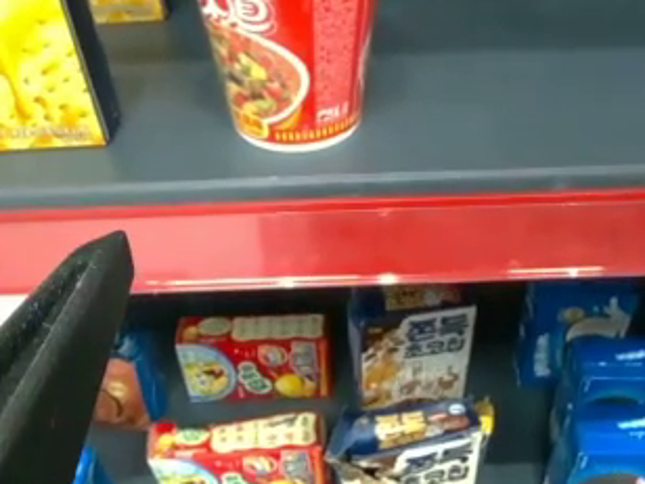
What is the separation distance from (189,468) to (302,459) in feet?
0.325

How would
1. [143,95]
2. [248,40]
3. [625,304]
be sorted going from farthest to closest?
[625,304] > [143,95] > [248,40]

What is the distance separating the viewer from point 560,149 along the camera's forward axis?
32.1cm

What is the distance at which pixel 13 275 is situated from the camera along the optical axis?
1.058 ft

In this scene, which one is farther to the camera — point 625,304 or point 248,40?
point 625,304

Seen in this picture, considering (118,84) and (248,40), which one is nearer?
(248,40)

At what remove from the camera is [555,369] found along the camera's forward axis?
2.276ft

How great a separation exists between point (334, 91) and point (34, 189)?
14.3cm

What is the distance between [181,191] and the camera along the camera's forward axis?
31.3 cm

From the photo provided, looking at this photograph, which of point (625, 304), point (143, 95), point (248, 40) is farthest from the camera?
point (625, 304)

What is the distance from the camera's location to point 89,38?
32.6 centimetres

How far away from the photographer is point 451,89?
1.203 feet

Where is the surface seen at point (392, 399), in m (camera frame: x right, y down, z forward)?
(0.068, 0.152, 0.652)

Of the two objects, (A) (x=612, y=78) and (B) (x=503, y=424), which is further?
(B) (x=503, y=424)

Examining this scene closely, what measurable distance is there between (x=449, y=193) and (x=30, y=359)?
0.239 m

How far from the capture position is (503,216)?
0.309m

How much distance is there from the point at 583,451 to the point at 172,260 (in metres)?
0.372

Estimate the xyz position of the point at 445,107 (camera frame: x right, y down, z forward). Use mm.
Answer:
(63, -68, 353)

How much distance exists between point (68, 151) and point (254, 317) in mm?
402

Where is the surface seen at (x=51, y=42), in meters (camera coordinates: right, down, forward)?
(-0.118, -0.087, 0.310)

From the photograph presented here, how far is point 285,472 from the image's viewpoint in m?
0.597

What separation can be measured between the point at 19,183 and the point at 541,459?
536 mm

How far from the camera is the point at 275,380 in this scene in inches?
27.34
